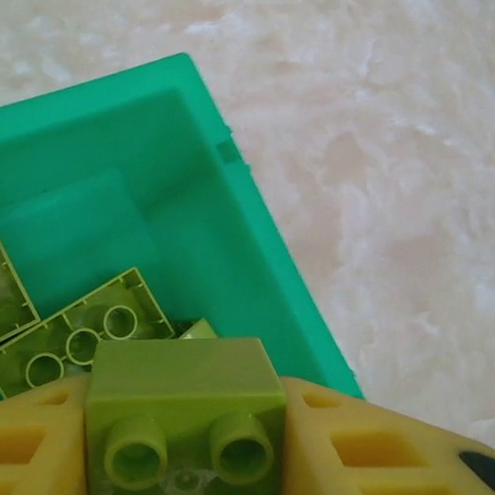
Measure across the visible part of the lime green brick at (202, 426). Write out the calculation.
Real size ≈ 3.2 cm
Edge pixels: (85, 426), (285, 426)
Size in pixels = 285 - 85 = 200 px
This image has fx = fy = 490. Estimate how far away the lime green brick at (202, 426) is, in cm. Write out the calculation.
Distance from the camera = focal length · real size / size in pixels = 490 · 3.2 / 200 = 7.8 cm
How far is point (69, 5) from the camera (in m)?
0.229
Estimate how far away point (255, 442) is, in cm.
7.6
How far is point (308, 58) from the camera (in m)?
0.275
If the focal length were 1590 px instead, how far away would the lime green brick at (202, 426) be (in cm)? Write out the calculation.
Distance from the camera = focal length · real size / size in pixels = 1590 · 3.2 / 200 = 25.4 cm
